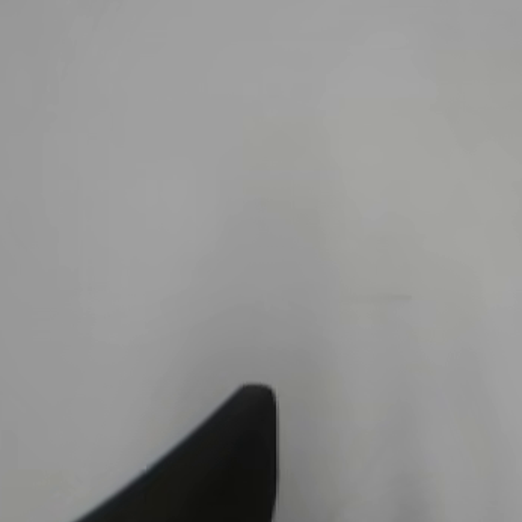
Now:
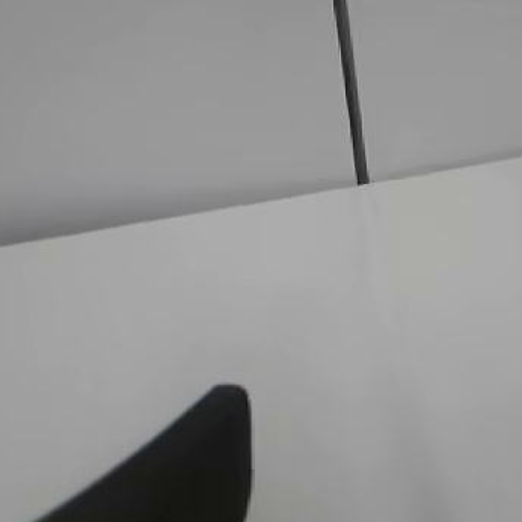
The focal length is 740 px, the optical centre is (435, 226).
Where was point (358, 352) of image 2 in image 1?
[445, 6]
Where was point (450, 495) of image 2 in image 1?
[495, 82]
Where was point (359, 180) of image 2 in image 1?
out of view
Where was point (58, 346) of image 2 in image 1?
out of view
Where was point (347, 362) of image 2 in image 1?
[437, 11]
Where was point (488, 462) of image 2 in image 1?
[520, 71]
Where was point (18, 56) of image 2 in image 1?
out of view
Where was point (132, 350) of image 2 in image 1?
out of view
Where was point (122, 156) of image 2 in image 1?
out of view
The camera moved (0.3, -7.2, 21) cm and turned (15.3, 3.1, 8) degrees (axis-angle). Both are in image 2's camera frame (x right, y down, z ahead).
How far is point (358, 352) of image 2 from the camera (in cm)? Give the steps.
In image 1: (445, 6)
Lens distortion: small
Without the rotation = (445, 6) rotated by (-15.3, -3.1, -8) degrees = (389, 212)
Parallax in y = 212 - 352 = -140 px
Pixels from centre = 212 - 226 = -14 px
Depth = (focal length × move down - pixels from centre × move ahead) / parallax = (740 × (-7.2) - (-14) × 21) / (-140) = (-5328 - (-294)) / (-140) = -5034 / (-140) = 36.0 cm
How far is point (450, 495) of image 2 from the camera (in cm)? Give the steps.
In image 1: (495, 82)
Lens distortion: small
Without the rotation = (495, 82) rotated by (-15.3, -3.1, -8) degrees = (448, 277)
Parallax in y = 277 - 495 = -218 px
Pixels from centre = 277 - 226 = 51 px
Depth = (focal length × move down - pixels from centre × move ahead) / parallax = (740 × (-7.2) - 51 × 21) / (-218) = (-5328 - 1071) / (-218) = -6399 / (-218) = 29.4 cm
